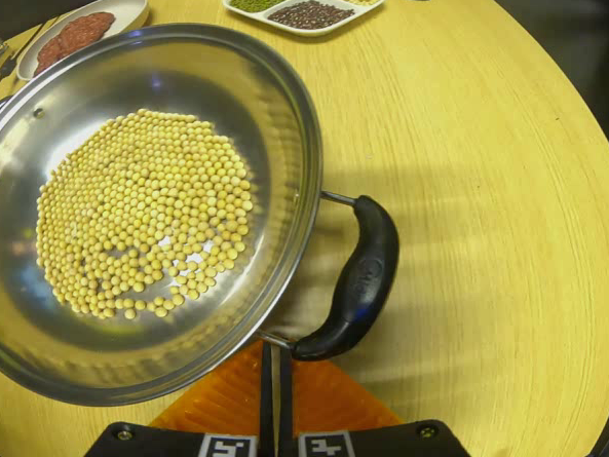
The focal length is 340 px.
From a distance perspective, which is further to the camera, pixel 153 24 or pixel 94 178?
pixel 153 24

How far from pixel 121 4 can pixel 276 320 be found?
0.522 meters

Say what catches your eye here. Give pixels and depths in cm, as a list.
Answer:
- wooden worktop [514, 172]: 21.2 cm

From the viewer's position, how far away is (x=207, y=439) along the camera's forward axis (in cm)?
6.5

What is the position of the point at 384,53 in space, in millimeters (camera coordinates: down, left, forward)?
(-183, -80, 262)

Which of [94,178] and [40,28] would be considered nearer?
[94,178]

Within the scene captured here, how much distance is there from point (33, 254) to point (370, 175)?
0.263 meters

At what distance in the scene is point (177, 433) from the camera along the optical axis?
6.6 cm

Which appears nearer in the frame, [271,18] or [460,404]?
[460,404]

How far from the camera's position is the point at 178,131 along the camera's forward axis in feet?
0.718

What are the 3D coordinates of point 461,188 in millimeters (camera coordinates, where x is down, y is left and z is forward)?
(-30, -110, 209)

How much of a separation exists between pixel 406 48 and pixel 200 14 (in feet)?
0.849

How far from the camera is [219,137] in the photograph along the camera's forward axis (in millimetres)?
213

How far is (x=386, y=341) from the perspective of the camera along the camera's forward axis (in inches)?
6.94

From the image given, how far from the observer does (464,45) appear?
0.265m

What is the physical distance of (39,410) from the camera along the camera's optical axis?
0.498 ft

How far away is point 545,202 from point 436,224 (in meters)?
0.101

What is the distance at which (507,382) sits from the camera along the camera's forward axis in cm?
15.9
